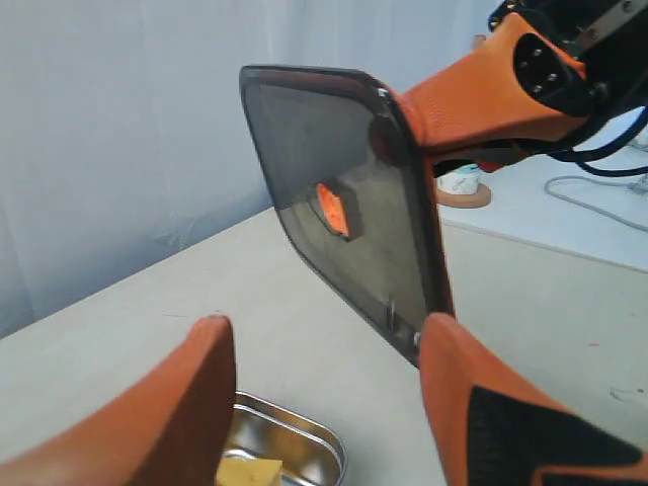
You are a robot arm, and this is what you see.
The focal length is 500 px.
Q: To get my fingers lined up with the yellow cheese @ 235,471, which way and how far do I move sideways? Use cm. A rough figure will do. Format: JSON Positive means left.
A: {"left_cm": 7}
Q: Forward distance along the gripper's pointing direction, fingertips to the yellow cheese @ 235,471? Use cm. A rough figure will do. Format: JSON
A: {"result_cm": 22}
